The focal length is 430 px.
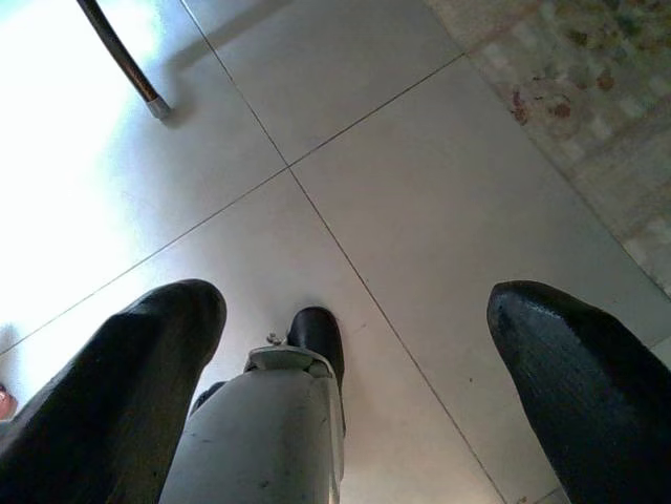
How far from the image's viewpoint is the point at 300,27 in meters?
0.661

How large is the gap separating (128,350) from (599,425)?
7.4 cm

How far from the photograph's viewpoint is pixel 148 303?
80 mm

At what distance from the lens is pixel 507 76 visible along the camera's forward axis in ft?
2.138

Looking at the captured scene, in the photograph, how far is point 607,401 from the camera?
2.48 inches

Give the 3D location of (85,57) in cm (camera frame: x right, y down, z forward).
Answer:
(-39.6, -30.5, 66.8)

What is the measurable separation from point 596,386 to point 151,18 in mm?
791

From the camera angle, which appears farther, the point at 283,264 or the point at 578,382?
the point at 283,264

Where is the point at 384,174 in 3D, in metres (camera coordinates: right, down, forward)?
(0.073, -0.112, 0.638)

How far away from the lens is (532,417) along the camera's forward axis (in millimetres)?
85

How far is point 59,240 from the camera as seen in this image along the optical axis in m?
0.650

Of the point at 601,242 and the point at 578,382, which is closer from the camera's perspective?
the point at 578,382

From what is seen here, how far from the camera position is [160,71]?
2.174ft

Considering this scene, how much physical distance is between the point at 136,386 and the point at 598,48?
0.799 metres

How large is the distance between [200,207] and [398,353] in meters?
0.366

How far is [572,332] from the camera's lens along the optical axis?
2.79 inches

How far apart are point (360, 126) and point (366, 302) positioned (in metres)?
0.266

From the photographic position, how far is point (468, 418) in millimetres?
602

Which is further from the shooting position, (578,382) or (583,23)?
(583,23)

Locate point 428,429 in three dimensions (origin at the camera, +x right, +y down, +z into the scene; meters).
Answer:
(0.132, 0.256, 0.602)

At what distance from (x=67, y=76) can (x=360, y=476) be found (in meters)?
0.753
